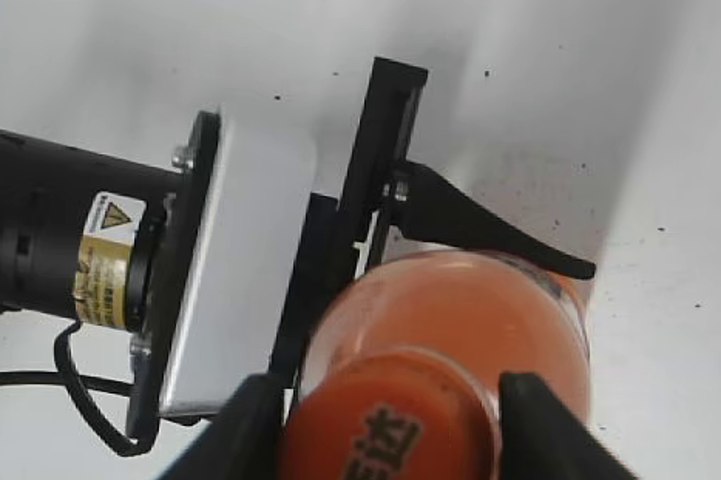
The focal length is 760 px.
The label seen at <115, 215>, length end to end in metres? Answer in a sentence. The true length of the label seen at <115, 215>, not its pixel size, is 0.041 metres.
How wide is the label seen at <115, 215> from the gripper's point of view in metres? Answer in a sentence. The label seen at <115, 215> measures 0.014 metres across.
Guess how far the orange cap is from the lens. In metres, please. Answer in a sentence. The camera is separated from the orange cap by 0.098 metres.
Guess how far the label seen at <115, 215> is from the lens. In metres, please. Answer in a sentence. Relative to the camera, the label seen at <115, 215> sits at a depth of 0.225 metres.
